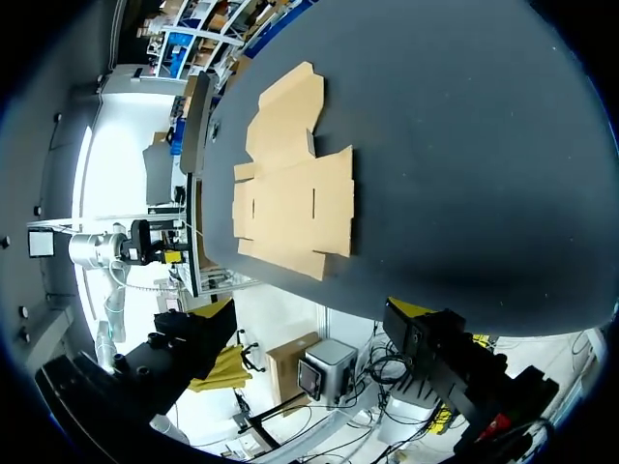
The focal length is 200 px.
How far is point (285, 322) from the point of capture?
1.686 m

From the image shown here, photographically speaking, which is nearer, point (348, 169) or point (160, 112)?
point (348, 169)

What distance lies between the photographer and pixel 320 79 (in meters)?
0.264

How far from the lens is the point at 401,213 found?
20.4 centimetres

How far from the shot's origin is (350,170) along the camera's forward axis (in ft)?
0.758

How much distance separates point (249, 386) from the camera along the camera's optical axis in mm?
2659

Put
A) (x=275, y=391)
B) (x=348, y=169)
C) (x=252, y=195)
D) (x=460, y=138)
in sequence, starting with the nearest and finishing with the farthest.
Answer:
(x=460, y=138) < (x=348, y=169) < (x=252, y=195) < (x=275, y=391)

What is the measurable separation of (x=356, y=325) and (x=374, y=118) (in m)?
1.054

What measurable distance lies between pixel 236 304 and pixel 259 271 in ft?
8.226

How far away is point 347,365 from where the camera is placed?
3.077 ft

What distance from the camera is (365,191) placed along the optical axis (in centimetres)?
23.7

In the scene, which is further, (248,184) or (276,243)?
(248,184)

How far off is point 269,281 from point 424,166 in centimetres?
35.0

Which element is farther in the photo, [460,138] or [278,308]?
[278,308]

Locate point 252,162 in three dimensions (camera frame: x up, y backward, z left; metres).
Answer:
(0.157, -0.431, 0.133)

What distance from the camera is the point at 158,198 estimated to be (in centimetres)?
241.0

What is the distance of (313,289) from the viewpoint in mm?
310

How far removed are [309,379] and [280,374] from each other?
239 millimetres

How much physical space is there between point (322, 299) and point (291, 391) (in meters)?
1.328

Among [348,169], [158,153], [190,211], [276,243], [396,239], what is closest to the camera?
[396,239]

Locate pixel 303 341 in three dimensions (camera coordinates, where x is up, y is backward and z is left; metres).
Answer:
(-0.754, -1.261, 0.057)

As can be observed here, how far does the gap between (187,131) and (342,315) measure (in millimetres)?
2083

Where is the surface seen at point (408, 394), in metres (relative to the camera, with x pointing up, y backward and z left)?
(-0.699, -0.589, -0.417)
